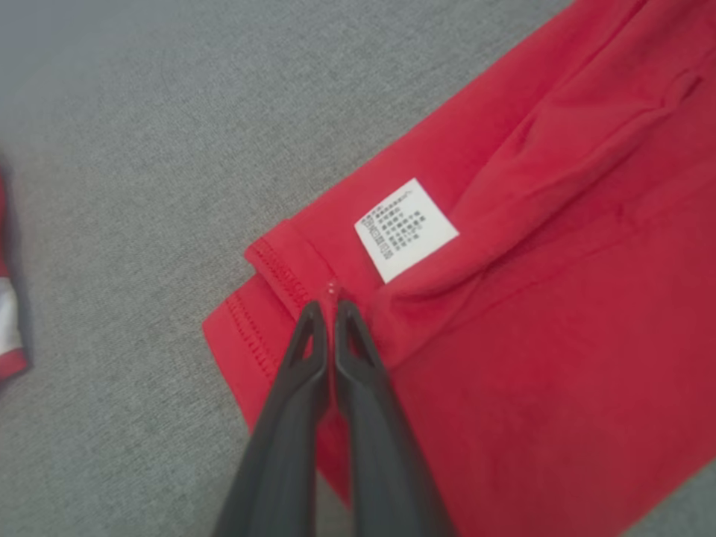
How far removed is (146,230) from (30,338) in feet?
0.242

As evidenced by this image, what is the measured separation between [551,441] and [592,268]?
56 millimetres

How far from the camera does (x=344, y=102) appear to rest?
17.2 cm

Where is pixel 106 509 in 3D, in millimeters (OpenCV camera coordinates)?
(-95, 91, 127)

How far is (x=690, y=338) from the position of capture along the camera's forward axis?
112 mm

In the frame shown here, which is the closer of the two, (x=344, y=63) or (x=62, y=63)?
(x=344, y=63)

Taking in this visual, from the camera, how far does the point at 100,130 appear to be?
0.204 m

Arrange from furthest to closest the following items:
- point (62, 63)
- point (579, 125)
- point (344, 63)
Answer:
point (62, 63) → point (344, 63) → point (579, 125)

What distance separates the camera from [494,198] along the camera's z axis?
0.121 meters

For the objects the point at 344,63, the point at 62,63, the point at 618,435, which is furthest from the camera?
the point at 62,63

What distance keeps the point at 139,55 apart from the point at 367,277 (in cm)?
22.7

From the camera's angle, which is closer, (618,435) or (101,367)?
(618,435)

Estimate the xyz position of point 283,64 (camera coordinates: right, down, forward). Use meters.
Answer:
(-0.038, -0.104, 0.190)

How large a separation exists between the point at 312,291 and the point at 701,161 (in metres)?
0.139

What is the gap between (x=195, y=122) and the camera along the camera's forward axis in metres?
0.187

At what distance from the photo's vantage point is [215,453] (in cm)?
12.8

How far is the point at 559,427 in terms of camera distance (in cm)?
10.8

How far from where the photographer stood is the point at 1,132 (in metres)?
0.238

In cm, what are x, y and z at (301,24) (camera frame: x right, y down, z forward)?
(-3.0, -13.1, 20.0)

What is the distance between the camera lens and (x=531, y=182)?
0.120m

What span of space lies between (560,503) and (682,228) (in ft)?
0.312

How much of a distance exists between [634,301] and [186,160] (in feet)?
0.630
